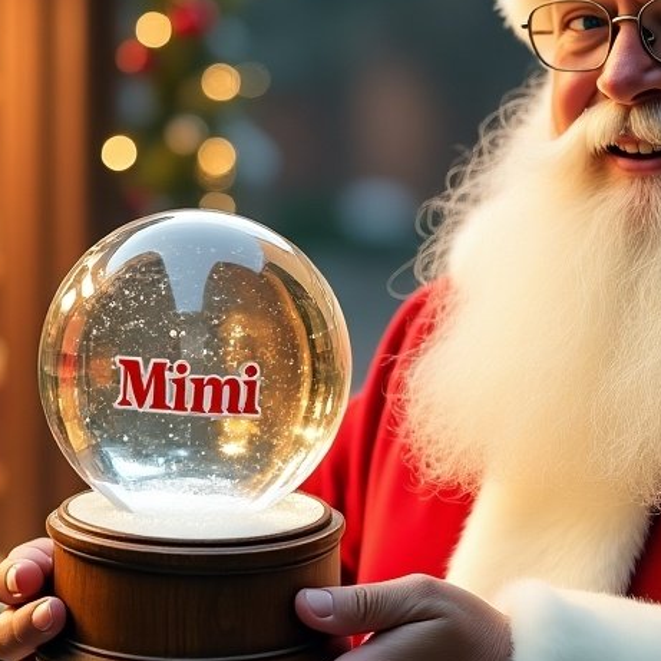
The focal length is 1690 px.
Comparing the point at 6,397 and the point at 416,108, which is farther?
the point at 416,108

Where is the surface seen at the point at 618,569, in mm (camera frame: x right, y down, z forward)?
(245, 204, 1422)

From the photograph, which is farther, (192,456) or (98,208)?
(98,208)

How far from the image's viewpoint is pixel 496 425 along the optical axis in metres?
1.58

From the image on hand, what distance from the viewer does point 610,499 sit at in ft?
4.84

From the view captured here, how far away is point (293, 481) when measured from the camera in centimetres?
139

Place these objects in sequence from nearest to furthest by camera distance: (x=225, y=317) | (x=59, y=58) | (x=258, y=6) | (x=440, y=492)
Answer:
(x=225, y=317) < (x=440, y=492) < (x=59, y=58) < (x=258, y=6)

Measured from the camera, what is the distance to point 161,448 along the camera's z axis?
1.31m

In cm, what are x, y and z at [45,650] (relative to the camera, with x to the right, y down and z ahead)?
(-22, 24, 131)

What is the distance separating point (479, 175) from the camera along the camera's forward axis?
75.5 inches

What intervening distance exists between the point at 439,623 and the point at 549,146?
2.02 feet

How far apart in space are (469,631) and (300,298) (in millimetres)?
298

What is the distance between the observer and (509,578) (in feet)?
4.83

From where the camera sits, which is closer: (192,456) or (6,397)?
(192,456)

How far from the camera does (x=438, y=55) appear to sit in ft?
24.6

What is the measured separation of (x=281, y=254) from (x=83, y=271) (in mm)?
155

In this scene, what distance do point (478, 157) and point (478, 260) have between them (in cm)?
24

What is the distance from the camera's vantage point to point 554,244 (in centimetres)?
164

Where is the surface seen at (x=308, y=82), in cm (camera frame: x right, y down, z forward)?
(-9, -110, 754)

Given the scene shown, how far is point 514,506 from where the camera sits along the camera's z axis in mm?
1531

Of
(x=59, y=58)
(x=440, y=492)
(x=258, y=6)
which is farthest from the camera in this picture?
(x=258, y=6)

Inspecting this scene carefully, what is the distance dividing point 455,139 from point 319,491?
5.81 metres

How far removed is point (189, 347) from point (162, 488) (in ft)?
0.40
